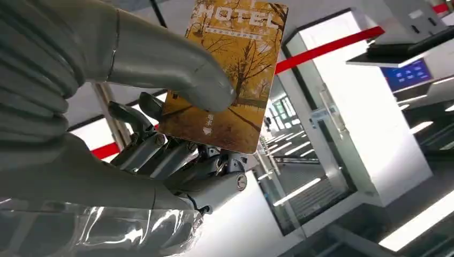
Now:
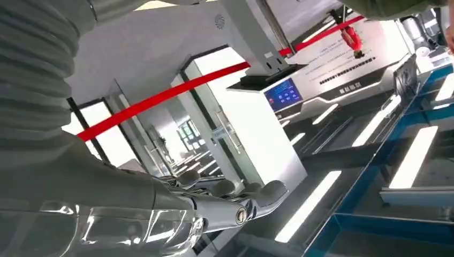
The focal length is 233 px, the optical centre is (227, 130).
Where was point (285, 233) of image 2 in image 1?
[394, 239]
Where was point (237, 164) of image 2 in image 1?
[337, 148]
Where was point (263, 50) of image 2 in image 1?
[407, 8]
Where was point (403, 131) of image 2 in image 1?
out of view
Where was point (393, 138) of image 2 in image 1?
out of view
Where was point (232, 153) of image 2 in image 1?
[332, 137]
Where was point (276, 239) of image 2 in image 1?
[381, 243]
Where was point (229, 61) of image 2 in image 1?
[341, 31]
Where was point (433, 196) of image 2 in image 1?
out of view
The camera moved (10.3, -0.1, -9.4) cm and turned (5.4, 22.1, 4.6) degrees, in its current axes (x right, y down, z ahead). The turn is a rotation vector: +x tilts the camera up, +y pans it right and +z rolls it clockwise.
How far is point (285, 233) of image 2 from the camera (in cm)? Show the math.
Same point in image 1: (394, 239)
Lens distortion: small
Without the rotation = (394, 239) rotated by (-5.4, -22.1, -4.6) degrees = (294, 236)
Disparity in x = 294 − 285 = 9 px, too small to triangulate
Depth ≈ 280.2 cm
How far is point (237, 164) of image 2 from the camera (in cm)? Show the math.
Same point in image 1: (337, 148)
Lens distortion: small
Without the rotation = (337, 148) rotated by (-5.4, -22.1, -4.6) degrees = (242, 163)
Disparity in x = 242 − 237 = 5 px, too small to triangulate
Depth ≈ 415.1 cm
